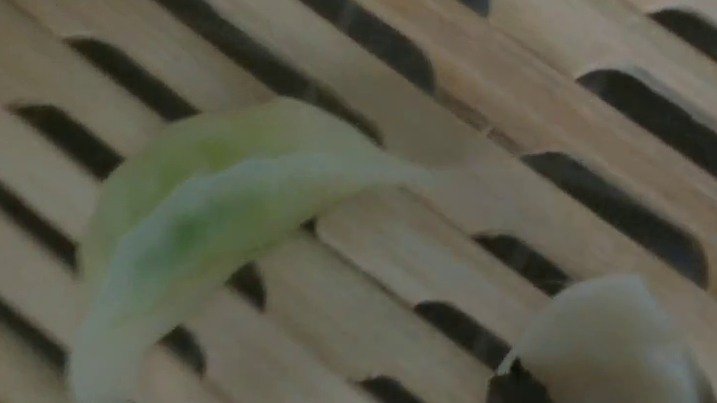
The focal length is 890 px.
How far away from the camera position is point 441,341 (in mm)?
139

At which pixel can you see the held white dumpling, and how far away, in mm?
(600, 349), 120 mm

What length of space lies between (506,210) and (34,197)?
2.97 inches

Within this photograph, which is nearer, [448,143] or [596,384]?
[596,384]

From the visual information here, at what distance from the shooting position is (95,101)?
0.469 ft

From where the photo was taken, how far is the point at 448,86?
0.143m

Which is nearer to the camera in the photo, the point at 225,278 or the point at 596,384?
the point at 596,384

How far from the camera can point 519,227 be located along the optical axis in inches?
5.52

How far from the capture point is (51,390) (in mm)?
138

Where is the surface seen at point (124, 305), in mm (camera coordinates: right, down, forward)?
(-37, 16, 137)

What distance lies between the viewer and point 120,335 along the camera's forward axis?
13.8 cm

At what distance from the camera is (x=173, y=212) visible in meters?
0.135

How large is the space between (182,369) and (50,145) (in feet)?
0.139

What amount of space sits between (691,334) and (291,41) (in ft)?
0.249

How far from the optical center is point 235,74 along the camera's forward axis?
0.144m

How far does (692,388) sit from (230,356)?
6.7 cm

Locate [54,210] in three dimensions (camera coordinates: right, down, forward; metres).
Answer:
(-0.049, 0.001, 0.141)
